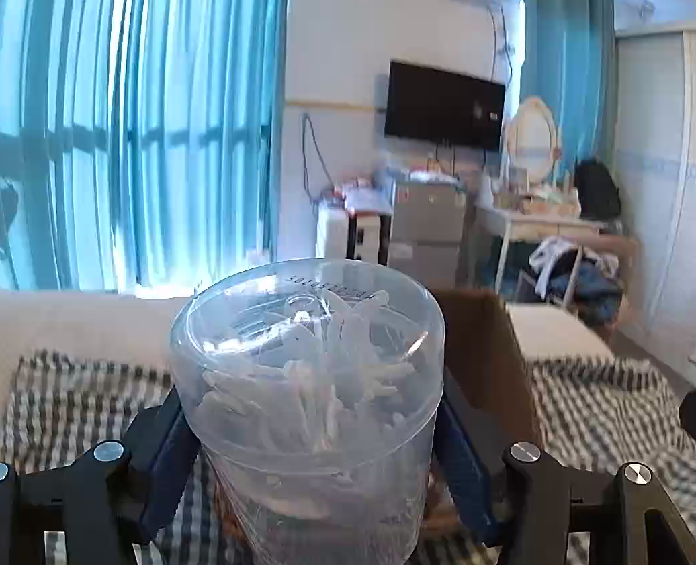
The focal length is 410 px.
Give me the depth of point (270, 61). ~1.97 meters.
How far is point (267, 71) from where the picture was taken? ~2.00 meters.
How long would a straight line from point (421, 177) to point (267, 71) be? ~1.01 meters.
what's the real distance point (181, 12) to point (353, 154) ~1.29 meters.
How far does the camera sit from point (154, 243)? ~2.22 meters.
